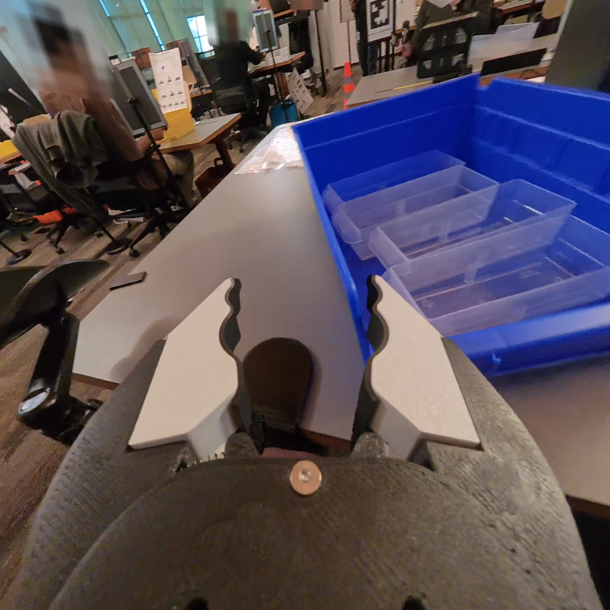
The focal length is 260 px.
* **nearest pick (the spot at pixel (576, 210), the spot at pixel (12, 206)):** The spot at pixel (576, 210)
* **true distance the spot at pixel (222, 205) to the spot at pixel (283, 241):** 185 mm
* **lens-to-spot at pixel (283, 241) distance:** 326 mm
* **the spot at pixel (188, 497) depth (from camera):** 48 mm
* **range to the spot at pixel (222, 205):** 440 mm
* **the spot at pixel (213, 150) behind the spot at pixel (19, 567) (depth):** 3280 mm
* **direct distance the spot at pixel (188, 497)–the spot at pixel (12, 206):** 3912 mm
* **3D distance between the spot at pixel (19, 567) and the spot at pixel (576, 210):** 1674 mm
